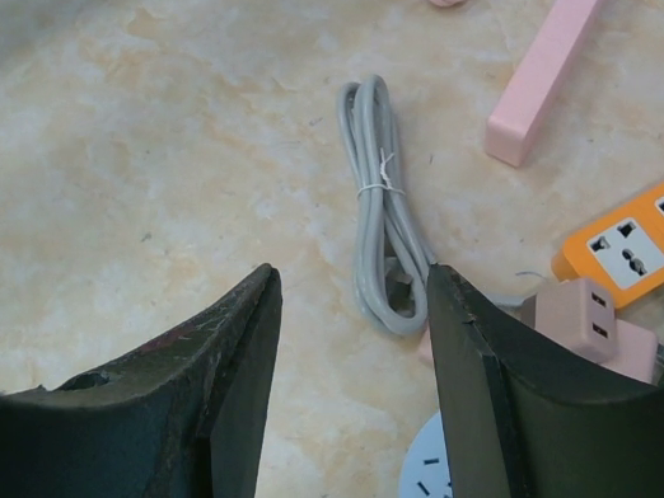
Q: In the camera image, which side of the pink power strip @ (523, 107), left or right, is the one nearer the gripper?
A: left
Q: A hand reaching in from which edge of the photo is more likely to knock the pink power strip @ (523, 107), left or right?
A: right
